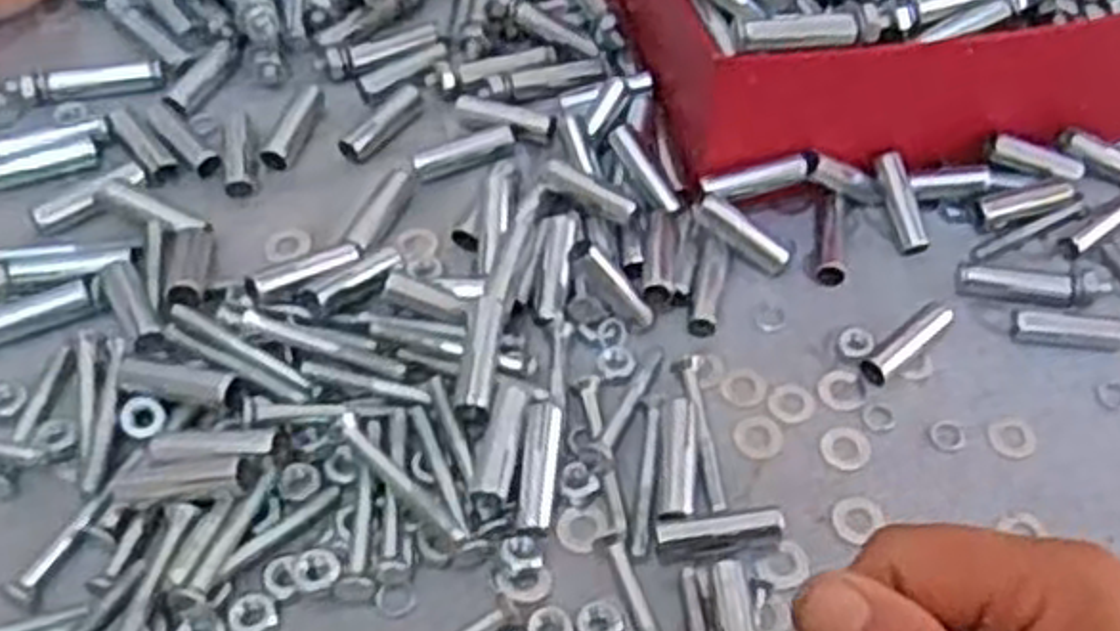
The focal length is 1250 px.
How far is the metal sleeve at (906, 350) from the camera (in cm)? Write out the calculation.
Edges: (864, 380), (952, 308)
True span ≈ 4.0 cm
Span in the image = sqrt((952 - 864)^2 + (380 - 308)^2) = 114 px
Distance = focal length * true span / span in the image = 1250 * 4.0 / 114 = 43.9 cm
